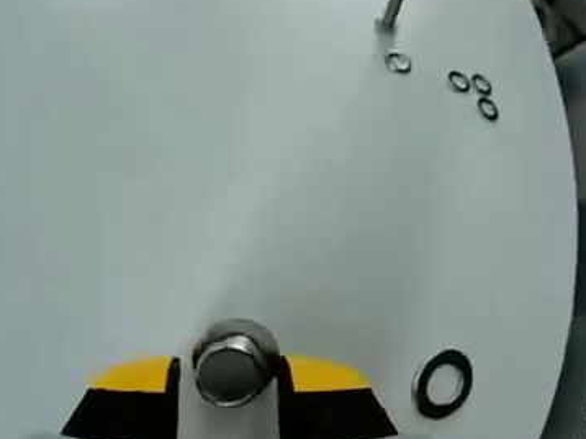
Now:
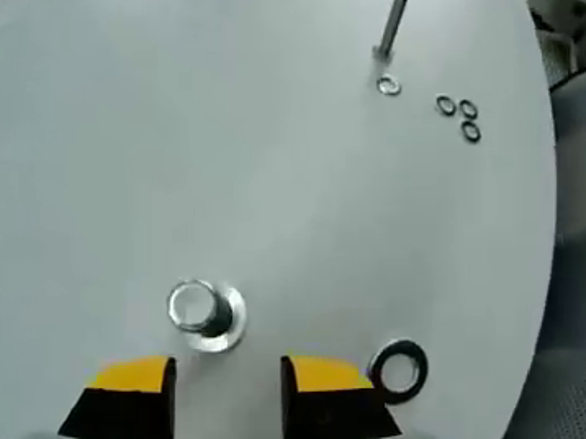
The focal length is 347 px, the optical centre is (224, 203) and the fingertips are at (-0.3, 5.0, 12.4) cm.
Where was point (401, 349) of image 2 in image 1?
[447, 359]
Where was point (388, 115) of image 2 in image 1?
[398, 94]
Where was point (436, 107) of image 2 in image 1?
[448, 83]
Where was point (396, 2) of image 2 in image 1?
out of view
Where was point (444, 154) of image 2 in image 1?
[460, 134]
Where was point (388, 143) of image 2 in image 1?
[402, 128]
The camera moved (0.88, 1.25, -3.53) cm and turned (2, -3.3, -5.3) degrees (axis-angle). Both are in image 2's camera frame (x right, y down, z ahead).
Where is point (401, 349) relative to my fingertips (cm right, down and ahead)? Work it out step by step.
Match in image 1: (447, 359)
Lens distortion: too large to triangulate
Estimated depth ~ 15.9 cm
Right of the camera ~ 9.6 cm
Down from the camera ~ 7.9 cm
Offset = (right, down, depth) - fingertips = (9.6, 7.9, 15.9) - (-0.3, 5.0, 12.4) = (9.9, 2.9, 3.5) cm
Between the fingers? no
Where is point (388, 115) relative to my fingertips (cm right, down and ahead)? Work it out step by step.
Match in image 1: (398, 94)
Lens distortion: too large to triangulate
Estimated depth ~ 21.6 cm
Right of the camera ~ 11.4 cm
Down from the camera ~ -6.1 cm
Offset = (right, down, depth) - fingertips = (11.4, -6.1, 21.6) - (-0.3, 5.0, 12.4) = (11.7, -11.1, 9.2) cm
Between the fingers? no
